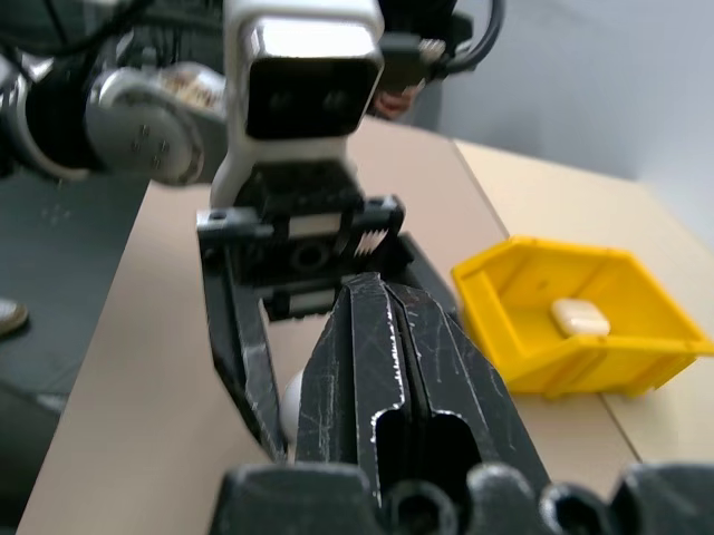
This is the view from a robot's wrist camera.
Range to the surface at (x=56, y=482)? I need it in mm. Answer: I'd estimate 211mm.
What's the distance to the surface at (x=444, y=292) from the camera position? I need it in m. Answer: That's 0.163m.
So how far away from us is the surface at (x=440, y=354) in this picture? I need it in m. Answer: The depth is 0.066m.
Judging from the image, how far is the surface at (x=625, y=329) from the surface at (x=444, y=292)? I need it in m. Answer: Approximately 0.312m.
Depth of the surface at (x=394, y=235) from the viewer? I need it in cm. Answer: About 16.8cm from the camera.
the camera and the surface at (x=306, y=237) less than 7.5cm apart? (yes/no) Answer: No
